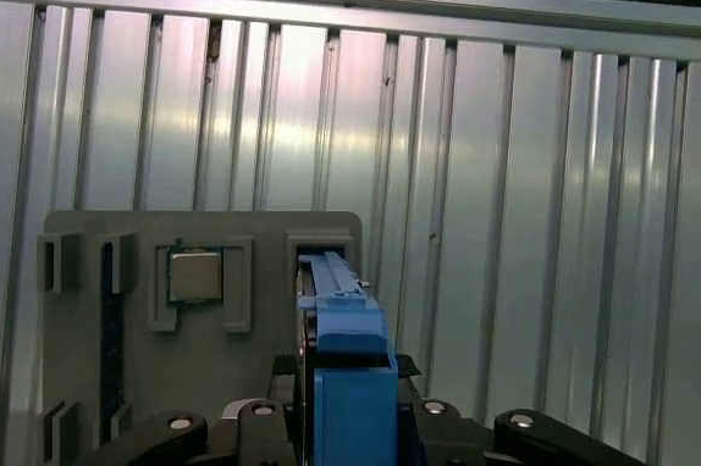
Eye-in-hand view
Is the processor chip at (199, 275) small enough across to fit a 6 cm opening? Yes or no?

Yes.

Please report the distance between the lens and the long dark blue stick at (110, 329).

~29.7 cm.

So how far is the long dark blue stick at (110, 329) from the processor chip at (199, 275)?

~6.3 cm.

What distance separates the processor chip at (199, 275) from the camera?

~30.6 cm.

